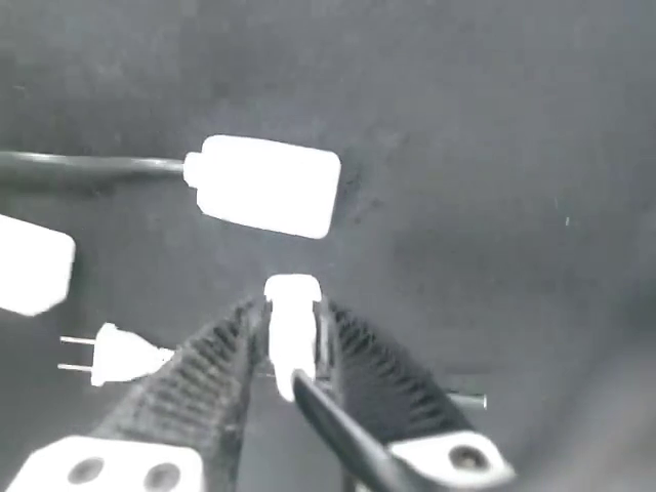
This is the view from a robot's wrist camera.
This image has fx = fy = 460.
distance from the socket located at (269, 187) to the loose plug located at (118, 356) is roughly 103 millimetres
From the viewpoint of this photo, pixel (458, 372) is 212 millimetres away.
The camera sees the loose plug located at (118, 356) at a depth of 204 millimetres.
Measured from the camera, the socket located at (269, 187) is 173 millimetres away.
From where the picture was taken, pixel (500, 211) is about 191 millimetres away.
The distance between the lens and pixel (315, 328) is 120 millimetres.
